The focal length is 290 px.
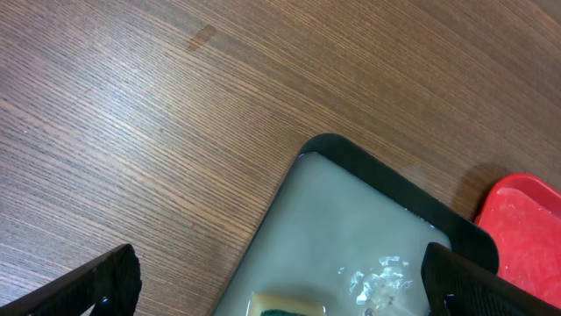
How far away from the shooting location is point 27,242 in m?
0.18

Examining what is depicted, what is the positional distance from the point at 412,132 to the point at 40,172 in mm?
297

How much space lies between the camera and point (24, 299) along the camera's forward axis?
0.06 m

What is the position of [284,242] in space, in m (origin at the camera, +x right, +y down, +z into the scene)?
(0.003, 0.065, 0.222)

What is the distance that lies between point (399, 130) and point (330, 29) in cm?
11.1

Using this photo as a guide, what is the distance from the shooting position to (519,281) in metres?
0.28

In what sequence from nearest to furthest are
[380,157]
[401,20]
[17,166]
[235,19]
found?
[17,166], [235,19], [380,157], [401,20]

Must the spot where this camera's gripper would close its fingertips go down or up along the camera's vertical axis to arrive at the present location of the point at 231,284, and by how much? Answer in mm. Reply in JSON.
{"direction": "down", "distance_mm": 59}

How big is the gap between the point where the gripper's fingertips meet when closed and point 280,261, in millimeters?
132

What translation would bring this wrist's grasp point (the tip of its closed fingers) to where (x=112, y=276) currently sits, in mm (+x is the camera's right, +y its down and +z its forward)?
(-48, 0, -14)

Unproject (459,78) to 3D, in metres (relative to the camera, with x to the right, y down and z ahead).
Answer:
(0.181, -0.081, 0.286)

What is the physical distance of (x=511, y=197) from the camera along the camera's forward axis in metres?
0.28

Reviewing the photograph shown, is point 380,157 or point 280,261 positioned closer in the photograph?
point 280,261

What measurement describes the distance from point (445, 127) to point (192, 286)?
0.872ft

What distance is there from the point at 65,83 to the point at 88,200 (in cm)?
8.4

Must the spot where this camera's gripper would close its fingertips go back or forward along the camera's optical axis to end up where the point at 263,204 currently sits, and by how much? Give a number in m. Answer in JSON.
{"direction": "forward", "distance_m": 0.129}

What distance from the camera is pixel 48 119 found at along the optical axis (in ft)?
0.64

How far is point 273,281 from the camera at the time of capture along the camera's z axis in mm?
217

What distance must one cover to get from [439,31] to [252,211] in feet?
0.85

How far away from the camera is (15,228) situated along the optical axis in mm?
183

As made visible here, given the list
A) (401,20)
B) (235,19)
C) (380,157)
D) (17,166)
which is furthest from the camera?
(401,20)

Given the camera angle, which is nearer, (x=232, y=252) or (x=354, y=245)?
(x=232, y=252)

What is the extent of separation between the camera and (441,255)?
0.278 ft

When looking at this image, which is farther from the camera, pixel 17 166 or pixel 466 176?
pixel 466 176

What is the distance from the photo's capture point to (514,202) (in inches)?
11.16

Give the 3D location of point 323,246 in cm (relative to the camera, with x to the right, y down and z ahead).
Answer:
(3.5, 7.1, 22.9)

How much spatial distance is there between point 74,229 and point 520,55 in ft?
1.48
